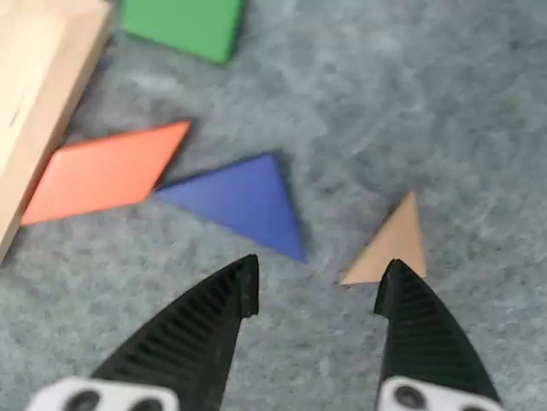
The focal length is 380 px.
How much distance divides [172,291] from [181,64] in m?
0.094

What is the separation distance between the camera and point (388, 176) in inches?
6.21

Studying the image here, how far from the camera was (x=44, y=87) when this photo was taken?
0.440ft

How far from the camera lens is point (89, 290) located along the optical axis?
0.168 metres

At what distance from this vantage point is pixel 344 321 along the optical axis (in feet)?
0.588

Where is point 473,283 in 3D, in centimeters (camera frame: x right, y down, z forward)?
(8.7, 3.5, 17.6)

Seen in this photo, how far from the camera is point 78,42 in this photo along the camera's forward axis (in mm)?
131

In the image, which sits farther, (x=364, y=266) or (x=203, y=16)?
(x=364, y=266)

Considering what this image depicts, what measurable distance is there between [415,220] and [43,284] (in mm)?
160

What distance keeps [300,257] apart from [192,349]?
0.080 meters

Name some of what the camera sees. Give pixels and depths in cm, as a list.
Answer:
- orange parallelogram (102, 171): 14.3 cm
- tan triangle (390, 244): 15.9 cm
- dark blue triangle (240, 200): 15.2 cm

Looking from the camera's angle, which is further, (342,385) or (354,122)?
(342,385)

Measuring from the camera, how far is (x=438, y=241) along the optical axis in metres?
0.168

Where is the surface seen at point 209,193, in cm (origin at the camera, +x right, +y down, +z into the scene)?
(-2.8, -0.5, 15.1)

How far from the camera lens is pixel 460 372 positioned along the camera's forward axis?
0.081m

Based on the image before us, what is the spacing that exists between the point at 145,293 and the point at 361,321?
0.099 metres

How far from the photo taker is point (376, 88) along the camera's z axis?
0.480 ft

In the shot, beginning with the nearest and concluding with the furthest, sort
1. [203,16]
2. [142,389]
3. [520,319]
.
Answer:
[142,389], [203,16], [520,319]
